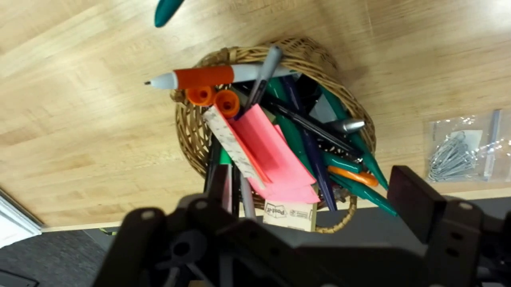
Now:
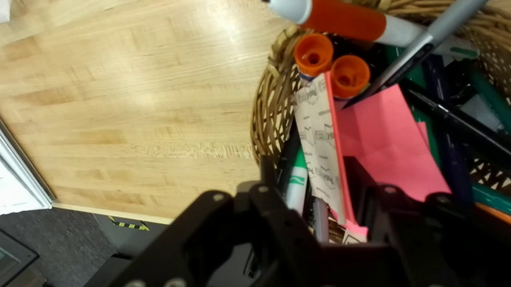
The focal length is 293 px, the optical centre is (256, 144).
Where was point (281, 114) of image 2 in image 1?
[202, 127]
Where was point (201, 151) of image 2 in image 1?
[161, 158]
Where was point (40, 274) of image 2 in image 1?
out of view
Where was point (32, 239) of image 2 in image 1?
[28, 268]
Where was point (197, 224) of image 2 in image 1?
on the gripper
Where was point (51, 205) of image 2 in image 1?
[40, 231]
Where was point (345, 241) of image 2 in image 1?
[265, 208]
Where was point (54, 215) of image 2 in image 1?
[44, 240]
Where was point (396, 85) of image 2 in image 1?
[257, 104]
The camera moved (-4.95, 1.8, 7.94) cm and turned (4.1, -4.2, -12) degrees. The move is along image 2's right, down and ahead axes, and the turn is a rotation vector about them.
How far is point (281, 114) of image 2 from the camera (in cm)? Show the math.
Same point in image 1: (202, 127)
Lens distortion: small
With the camera's turn undone = (202, 127) rotated by (-4.1, 4.2, 12) degrees = (226, 139)
Shift in x = 226 - 281 = -55 px
Pixels from centre = 226 - 256 = -30 px
Depth = (focal length * move right - pixels from centre * move ahead) / shift = (293 * (-4.95) - (-30) * 7.94) / (-55) = (-1450.35 - (-238.2)) / (-55) = -1212.15 / (-55) = 22.0 cm
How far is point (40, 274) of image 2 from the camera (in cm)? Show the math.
Same point in image 1: out of view, so can't triangulate
Estimated depth ~ 482.4 cm
